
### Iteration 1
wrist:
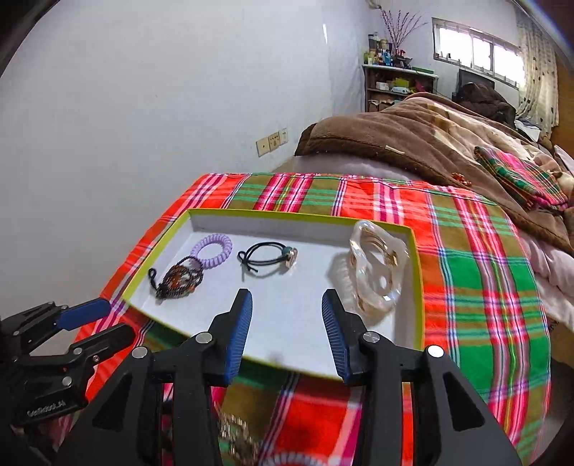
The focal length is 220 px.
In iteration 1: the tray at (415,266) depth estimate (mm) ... 172
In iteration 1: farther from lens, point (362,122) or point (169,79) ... point (169,79)

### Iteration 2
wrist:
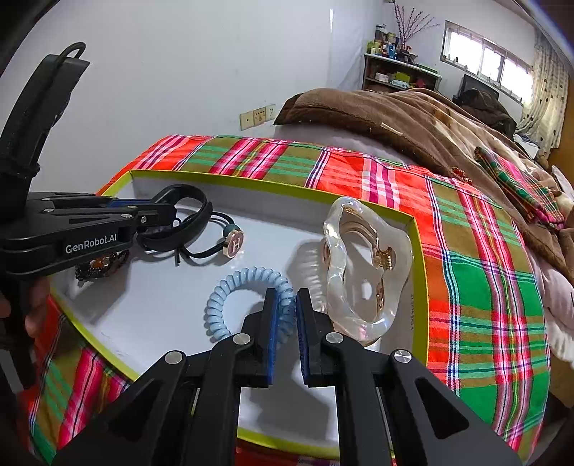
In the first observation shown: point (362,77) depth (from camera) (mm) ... 1616
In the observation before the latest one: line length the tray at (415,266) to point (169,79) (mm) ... 952
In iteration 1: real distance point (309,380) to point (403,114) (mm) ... 722
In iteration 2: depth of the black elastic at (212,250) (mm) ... 152
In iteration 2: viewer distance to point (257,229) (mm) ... 172
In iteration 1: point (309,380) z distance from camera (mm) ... 145
